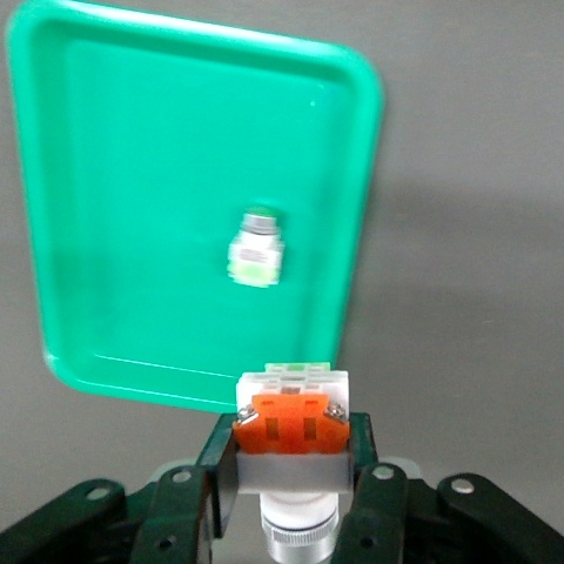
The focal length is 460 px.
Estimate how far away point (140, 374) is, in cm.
44.7
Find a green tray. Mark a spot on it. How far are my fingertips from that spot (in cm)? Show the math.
Where the fingertips would meet: at (295, 459), depth: about 16.4 cm
Green tray: at (162, 126), depth: about 35.9 cm
Forward = object depth - fingertip depth = 35.9 - 16.4 = 19.5 cm
Right of the fingertips: about -11.8 cm
Down from the fingertips: about -19.0 cm
Distance = sqrt(forward^2 + right^2 + down^2) = sqrt(19.5^2 + (-11.8)^2 + (-19.0)^2) = 29.7 cm
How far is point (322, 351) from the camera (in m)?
0.410
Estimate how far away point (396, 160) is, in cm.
36.5
